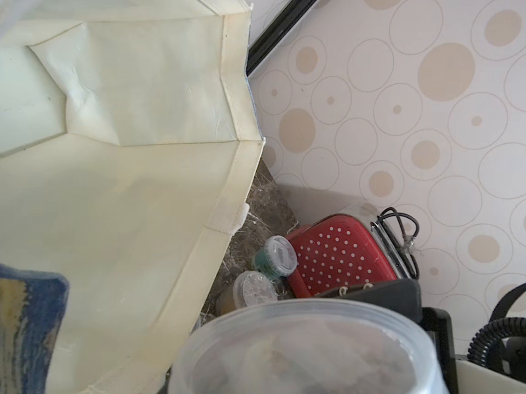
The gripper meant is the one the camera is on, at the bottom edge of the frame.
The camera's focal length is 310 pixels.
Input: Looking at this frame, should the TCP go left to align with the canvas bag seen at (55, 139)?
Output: Yes.
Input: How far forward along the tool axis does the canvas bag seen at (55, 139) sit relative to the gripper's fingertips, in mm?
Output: 328 mm.
